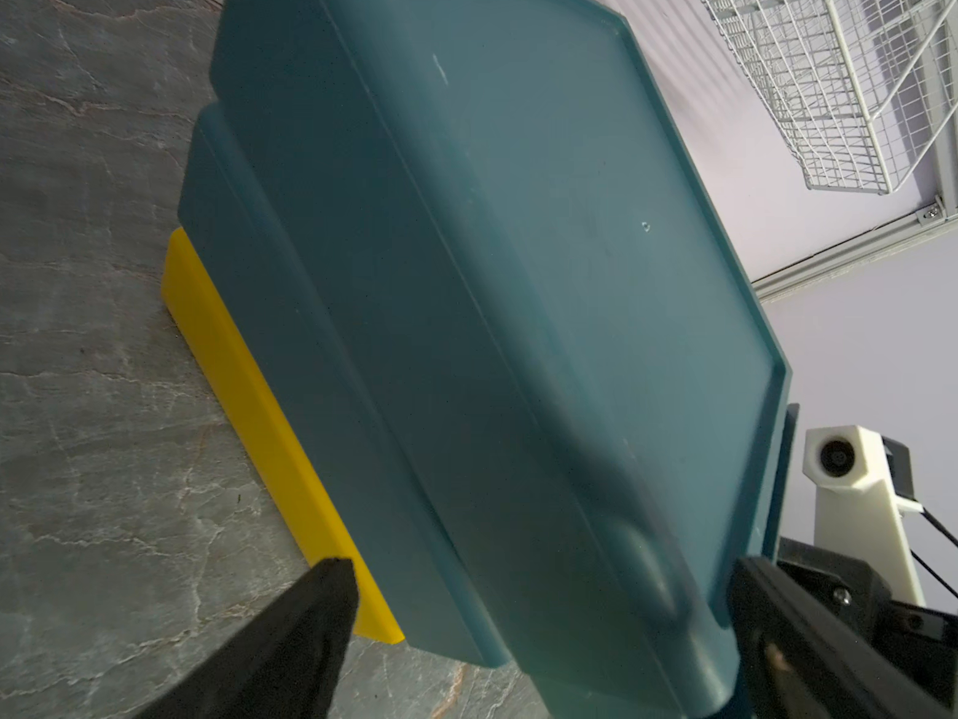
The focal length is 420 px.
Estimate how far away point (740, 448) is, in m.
0.156
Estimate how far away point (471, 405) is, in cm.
10.3
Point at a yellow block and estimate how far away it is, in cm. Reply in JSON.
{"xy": [192, 297], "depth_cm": 19.2}
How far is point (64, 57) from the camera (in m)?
0.234
